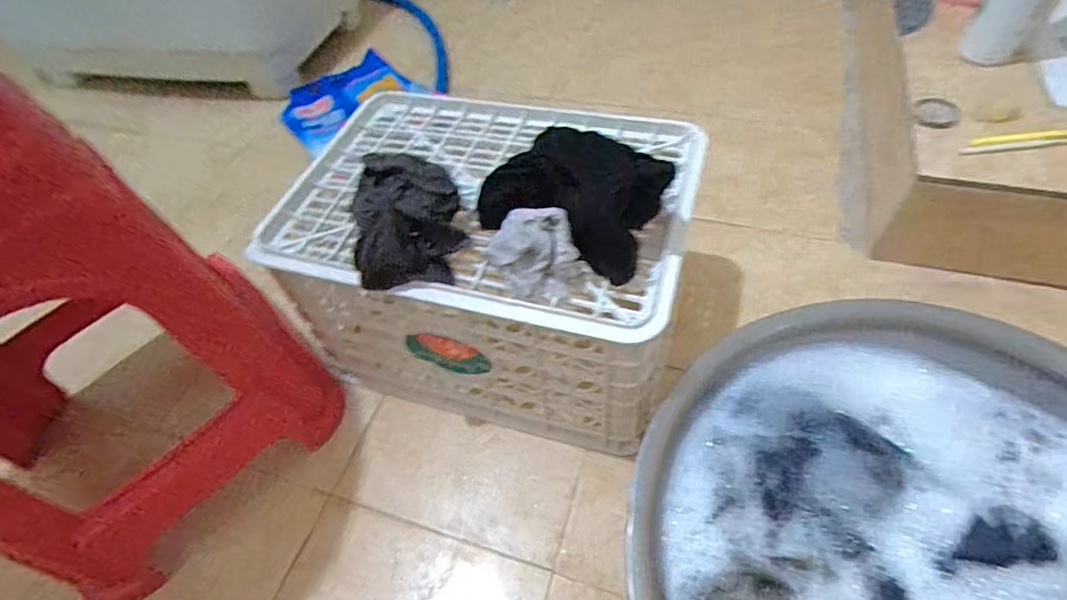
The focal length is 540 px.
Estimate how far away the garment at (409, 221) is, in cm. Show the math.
Opposite edges: (386, 152), (386, 290)
Actual size ≈ 14.5 cm
Size in pixels = 290 - 152 = 138 px
Depth = focal length × actual size / size in pixels = 540 × 14.5 / 138 = 56.7 cm
